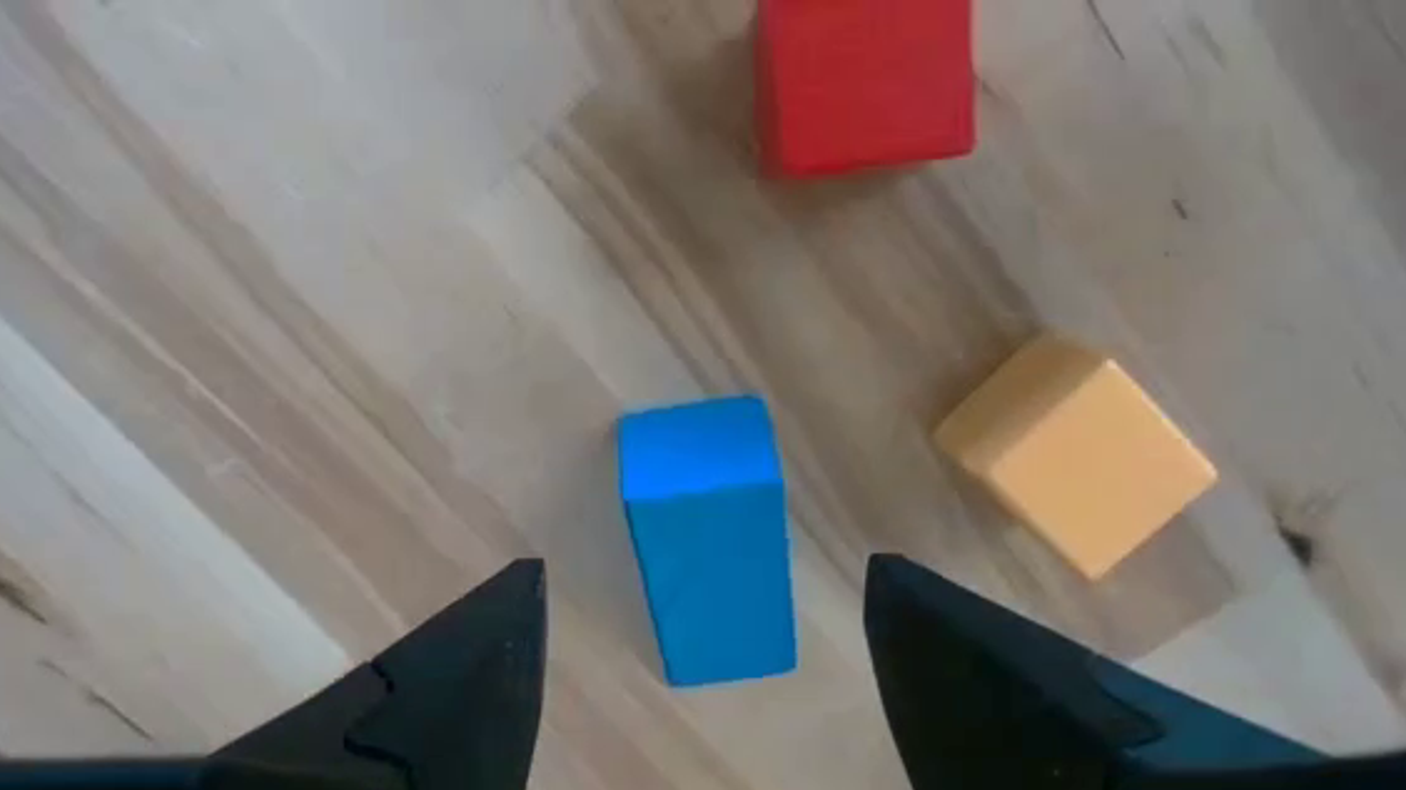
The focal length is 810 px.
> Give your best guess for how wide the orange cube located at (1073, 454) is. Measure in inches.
1.2 inches, roughly.
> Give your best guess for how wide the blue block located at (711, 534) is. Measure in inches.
1.2 inches, roughly.
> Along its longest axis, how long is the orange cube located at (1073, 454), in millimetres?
Roughly 42 millimetres.
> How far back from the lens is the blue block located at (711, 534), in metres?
0.155 metres from the camera.
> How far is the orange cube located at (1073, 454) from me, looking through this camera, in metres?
Maybe 0.138 metres.
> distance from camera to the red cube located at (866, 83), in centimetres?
I'd say 12.6 centimetres.
